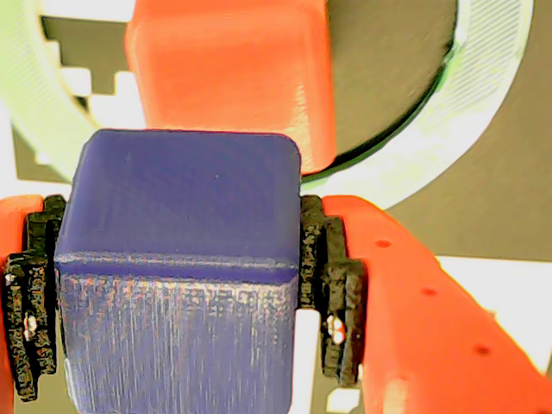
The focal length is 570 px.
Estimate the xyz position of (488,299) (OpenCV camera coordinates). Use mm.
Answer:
(33, 17, 96)

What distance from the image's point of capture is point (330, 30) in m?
0.074

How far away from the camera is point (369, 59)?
7.6 cm

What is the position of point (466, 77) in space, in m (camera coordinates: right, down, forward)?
(0.023, -0.017, 0.075)

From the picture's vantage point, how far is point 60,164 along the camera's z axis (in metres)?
0.083

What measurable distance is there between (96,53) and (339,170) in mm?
38

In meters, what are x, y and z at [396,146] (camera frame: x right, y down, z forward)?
(0.014, -0.008, 0.081)

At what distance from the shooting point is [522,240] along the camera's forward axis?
0.292 ft

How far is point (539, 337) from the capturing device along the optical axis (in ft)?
0.325

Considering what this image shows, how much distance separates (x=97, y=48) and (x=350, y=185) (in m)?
0.041

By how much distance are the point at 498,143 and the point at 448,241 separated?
0.018 m

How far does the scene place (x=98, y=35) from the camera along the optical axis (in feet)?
0.245

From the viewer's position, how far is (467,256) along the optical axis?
91 mm

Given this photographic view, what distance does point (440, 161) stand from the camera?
8.1 centimetres

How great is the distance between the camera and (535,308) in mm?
96
